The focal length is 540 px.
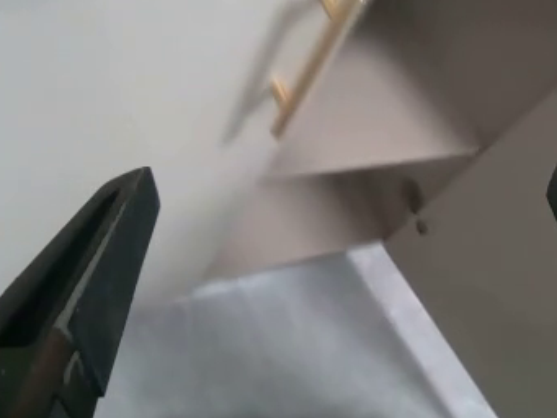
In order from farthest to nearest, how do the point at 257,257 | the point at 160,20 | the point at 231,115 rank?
the point at 257,257 > the point at 231,115 > the point at 160,20

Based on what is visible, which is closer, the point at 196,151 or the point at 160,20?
the point at 160,20

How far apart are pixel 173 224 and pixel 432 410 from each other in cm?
70.2

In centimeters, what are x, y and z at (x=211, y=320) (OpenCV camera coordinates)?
(-11.1, 19.1, 92.0)

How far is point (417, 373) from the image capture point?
1034 mm

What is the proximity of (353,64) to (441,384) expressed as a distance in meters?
0.67

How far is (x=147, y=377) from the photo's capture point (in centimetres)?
83.9

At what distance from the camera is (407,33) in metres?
0.86

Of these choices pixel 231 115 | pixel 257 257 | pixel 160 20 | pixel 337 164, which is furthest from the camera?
pixel 257 257

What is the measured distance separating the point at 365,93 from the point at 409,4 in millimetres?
236

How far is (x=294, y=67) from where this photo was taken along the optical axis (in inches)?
15.95

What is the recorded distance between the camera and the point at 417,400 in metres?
1.01

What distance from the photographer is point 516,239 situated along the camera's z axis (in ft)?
2.46

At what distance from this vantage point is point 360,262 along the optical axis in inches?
43.03

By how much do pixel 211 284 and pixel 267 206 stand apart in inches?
6.64

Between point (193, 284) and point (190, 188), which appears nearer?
point (190, 188)

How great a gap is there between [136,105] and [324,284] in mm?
728

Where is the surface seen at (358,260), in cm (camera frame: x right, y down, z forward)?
(16.9, 10.7, 109.3)

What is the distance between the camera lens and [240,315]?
37.24 inches

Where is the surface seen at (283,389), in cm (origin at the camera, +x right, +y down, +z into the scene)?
(1.1, 31.0, 91.5)

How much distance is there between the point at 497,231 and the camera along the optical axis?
0.78m

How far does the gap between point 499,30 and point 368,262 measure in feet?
1.77

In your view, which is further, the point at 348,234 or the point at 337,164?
the point at 348,234
